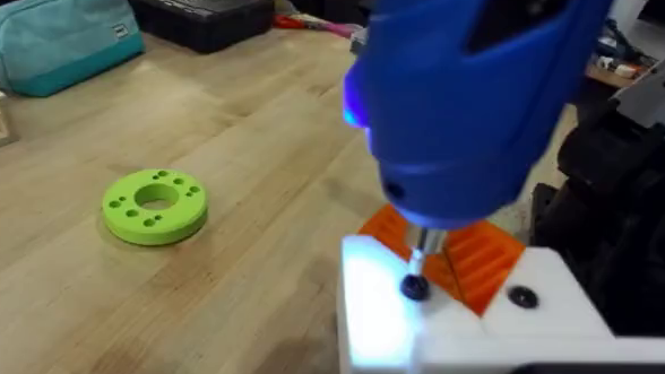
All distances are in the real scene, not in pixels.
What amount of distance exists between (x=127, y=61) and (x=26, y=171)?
0.283 meters

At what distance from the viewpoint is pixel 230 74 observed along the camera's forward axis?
649 mm

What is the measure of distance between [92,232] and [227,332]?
154mm

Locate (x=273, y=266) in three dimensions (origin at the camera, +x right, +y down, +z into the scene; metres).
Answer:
(-0.052, 0.069, 0.359)

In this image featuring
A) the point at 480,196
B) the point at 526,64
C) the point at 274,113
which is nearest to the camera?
the point at 526,64

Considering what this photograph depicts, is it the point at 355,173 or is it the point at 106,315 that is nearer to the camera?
the point at 106,315

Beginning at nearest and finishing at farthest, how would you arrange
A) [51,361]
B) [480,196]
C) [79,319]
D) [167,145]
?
[480,196] < [51,361] < [79,319] < [167,145]

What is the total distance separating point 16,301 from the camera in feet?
0.941

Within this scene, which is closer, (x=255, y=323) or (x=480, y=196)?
(x=480, y=196)

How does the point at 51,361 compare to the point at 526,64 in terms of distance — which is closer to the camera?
the point at 526,64

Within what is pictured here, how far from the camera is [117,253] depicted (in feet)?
1.101

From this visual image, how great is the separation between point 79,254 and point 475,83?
339 mm

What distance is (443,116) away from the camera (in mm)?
107

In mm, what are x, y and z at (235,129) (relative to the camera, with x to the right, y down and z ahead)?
(-124, -74, 525)

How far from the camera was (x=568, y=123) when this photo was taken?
2.528ft

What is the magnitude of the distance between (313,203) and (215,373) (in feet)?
0.667

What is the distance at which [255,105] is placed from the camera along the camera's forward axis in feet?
1.917

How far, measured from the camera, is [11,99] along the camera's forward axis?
1.565 ft

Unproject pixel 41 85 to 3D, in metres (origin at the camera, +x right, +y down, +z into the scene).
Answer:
(-0.349, -0.122, 0.487)

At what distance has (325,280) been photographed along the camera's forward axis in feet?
1.174

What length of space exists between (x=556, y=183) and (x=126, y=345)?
1.826 feet

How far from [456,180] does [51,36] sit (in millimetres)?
561

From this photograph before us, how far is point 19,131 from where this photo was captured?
0.435m
